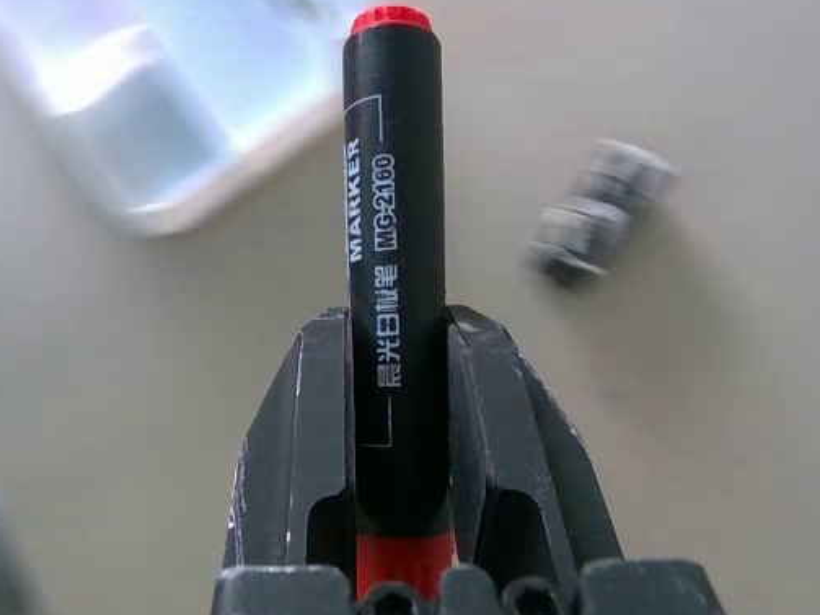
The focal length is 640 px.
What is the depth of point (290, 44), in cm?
19.7
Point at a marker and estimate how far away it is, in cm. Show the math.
Location: (393, 56)
Endpoints: (350, 303), (444, 300)
Size in the image = √((444 - 350)² + (303 - 300)²) = 94 px
True size ≈ 1.7 cm
Distance = focal length · true size / size in the image = 640 · 1.7 / 94 = 11.6 cm
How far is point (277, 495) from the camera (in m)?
0.08
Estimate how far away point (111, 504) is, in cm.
17.4
